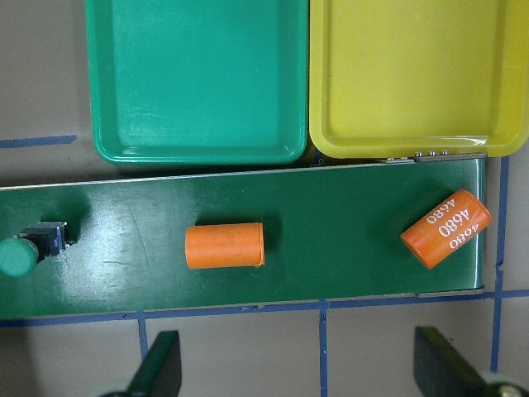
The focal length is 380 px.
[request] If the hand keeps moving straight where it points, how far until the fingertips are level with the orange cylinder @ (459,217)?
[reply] Approximately 25.0 cm.
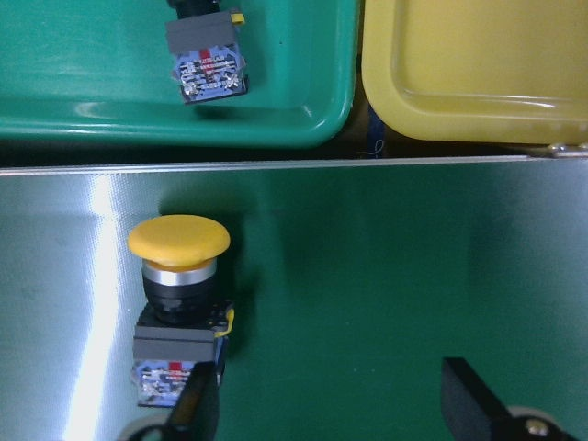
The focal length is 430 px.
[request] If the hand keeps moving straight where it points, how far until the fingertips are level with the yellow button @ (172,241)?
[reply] Approximately 1.1 cm.
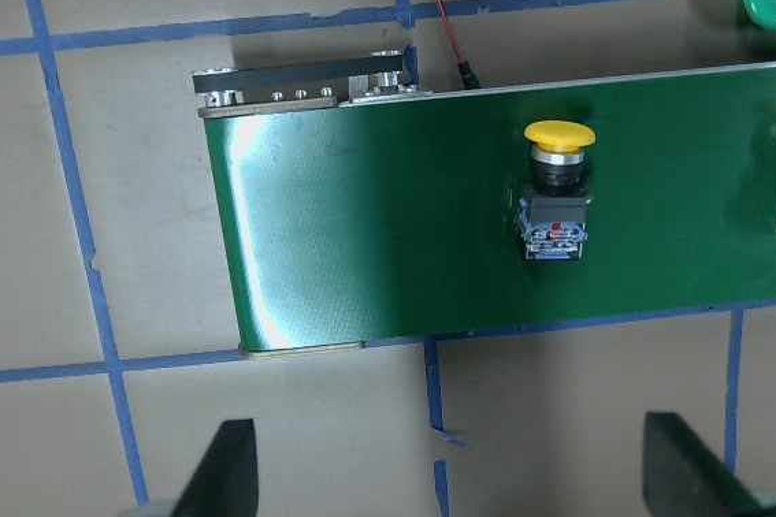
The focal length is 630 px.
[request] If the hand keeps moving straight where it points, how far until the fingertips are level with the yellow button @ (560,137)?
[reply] Approximately 20.4 cm.
